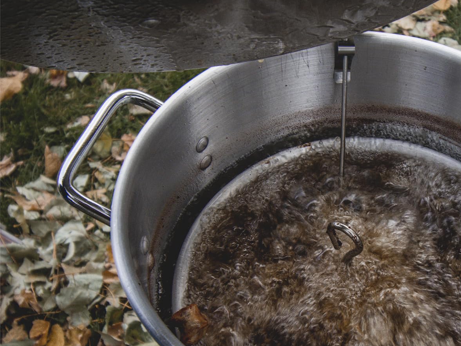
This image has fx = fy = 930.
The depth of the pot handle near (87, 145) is 0.66 m.
